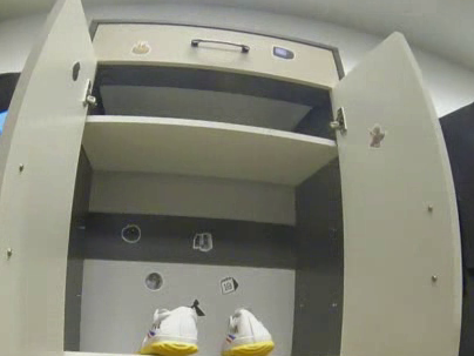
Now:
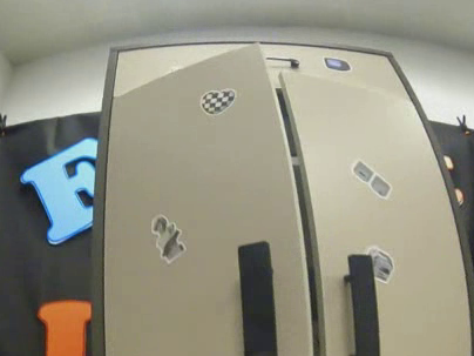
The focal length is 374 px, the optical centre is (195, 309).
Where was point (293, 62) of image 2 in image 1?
[245, 46]
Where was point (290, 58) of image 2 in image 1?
[243, 42]
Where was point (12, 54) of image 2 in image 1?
out of view
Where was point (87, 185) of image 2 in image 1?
hidden
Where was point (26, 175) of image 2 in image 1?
out of view
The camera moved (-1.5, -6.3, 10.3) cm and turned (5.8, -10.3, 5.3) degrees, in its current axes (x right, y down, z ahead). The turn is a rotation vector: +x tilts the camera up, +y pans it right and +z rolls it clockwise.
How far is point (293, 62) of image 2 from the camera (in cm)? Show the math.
In image 1: (245, 46)
Lens distortion: too large to triangulate
Depth: about 46.0 cm
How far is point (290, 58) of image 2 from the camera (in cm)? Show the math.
In image 1: (243, 42)
Lens distortion: too large to triangulate
Depth: about 46.8 cm
